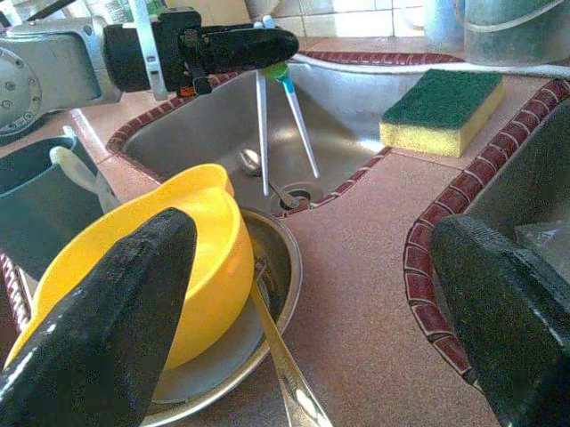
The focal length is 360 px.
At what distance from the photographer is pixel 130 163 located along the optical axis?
428 mm

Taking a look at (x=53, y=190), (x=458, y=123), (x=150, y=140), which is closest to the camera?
(x=53, y=190)

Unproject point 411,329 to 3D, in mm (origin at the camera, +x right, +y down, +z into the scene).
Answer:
(61, 59, 174)

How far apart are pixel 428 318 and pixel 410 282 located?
2.3cm

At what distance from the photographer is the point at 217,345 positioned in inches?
6.62

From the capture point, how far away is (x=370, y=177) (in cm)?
27.9

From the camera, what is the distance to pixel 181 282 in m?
0.089

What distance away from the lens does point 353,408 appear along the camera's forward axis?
0.154m

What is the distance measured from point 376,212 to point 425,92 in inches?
5.24

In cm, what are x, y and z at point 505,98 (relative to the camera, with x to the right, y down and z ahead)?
(19.1, -9.6, 30.9)

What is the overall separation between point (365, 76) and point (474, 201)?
0.977ft

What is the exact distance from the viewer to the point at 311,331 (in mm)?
188

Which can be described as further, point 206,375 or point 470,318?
point 206,375

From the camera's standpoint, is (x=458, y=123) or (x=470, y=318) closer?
(x=470, y=318)

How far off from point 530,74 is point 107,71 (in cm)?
35.4

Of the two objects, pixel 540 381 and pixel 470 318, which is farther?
pixel 470 318

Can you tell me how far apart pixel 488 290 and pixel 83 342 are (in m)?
0.074

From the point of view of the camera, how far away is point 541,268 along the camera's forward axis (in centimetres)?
6.8

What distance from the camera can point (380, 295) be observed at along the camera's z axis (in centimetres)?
19.3

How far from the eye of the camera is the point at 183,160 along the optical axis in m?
0.599

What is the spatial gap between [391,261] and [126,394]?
171 mm

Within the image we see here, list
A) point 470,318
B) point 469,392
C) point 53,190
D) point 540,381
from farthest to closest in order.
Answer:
1. point 53,190
2. point 469,392
3. point 470,318
4. point 540,381

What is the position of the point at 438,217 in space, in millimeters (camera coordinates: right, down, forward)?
(97, 6, 228)
